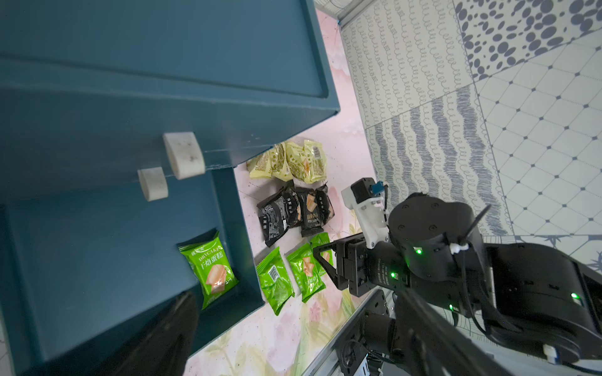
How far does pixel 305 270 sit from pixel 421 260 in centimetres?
20.6

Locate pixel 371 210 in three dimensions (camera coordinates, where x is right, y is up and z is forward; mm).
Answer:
(108, -38, 308)

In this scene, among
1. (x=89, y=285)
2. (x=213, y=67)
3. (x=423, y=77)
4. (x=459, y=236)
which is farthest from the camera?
(x=423, y=77)

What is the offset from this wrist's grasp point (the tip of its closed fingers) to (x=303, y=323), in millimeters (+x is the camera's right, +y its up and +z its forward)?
(10, -176, 268)

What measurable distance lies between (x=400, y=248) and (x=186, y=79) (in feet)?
0.738

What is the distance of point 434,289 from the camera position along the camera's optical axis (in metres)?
0.216

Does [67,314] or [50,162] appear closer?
[50,162]

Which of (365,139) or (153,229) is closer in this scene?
(153,229)

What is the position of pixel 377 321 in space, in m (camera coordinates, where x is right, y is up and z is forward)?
(0.167, -0.267, 0.435)

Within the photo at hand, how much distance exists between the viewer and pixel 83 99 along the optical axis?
61mm

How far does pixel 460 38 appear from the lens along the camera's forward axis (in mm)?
510

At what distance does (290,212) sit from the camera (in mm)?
360

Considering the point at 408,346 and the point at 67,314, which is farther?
the point at 67,314

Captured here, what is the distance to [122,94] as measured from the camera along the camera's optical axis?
64 millimetres

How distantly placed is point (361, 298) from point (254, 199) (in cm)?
34.3

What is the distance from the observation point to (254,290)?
26.6 centimetres

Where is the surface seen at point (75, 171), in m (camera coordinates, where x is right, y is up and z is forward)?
(-0.123, 0.006, 0.117)

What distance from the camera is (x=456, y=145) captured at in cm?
55.0

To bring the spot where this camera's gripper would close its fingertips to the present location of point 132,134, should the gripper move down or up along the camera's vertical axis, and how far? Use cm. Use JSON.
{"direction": "up", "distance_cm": 7.0}

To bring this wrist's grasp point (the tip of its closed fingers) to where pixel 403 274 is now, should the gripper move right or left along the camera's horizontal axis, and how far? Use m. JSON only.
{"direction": "right", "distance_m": 0.124}

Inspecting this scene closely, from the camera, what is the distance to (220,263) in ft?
0.892

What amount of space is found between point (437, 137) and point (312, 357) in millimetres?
577

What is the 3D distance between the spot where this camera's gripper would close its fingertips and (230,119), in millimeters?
87

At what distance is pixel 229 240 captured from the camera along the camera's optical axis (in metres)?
0.293

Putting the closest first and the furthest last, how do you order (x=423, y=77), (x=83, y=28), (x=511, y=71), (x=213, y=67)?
(x=83, y=28) → (x=213, y=67) → (x=511, y=71) → (x=423, y=77)

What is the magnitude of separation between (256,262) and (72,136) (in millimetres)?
278

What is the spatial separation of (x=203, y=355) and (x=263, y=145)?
25.3 centimetres
